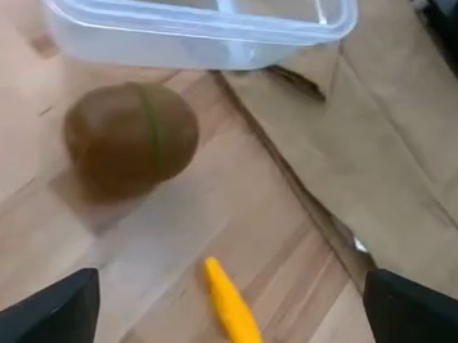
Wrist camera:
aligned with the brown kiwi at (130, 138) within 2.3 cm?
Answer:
no
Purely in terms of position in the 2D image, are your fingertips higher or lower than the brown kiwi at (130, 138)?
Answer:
The fingertips are lower in the 2D image.
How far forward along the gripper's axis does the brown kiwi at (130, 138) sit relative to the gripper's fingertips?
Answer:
9.0 cm or so.
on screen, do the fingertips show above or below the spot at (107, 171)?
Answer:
The fingertips appear below the spot at (107, 171) in the picture.
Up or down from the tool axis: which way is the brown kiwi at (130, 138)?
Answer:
Move up.
